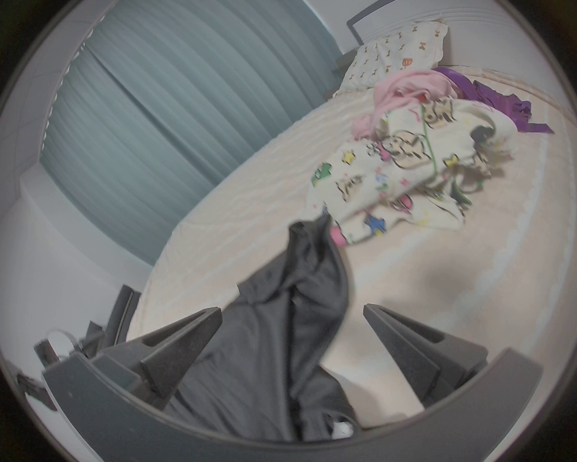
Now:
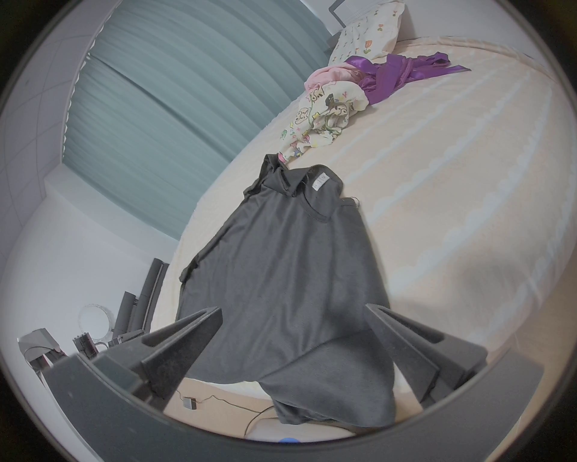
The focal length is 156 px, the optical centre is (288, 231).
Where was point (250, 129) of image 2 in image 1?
[241, 150]
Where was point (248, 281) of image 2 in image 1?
out of view
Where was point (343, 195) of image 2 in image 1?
out of view
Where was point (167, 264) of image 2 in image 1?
[138, 293]
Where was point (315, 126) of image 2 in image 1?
[436, 183]
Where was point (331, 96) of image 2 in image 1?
[489, 132]
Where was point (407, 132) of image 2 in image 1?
out of view
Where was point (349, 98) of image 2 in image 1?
[505, 146]
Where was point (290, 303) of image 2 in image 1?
out of view
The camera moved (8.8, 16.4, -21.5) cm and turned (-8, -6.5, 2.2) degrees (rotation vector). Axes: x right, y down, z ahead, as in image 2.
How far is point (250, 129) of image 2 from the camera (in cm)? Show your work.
Match in image 1: (241, 150)
Lens distortion: too large to triangulate
Depth ≈ 138.5 cm
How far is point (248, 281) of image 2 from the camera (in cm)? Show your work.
Match in image 1: out of view, so can't triangulate
Depth ≈ 25.0 cm
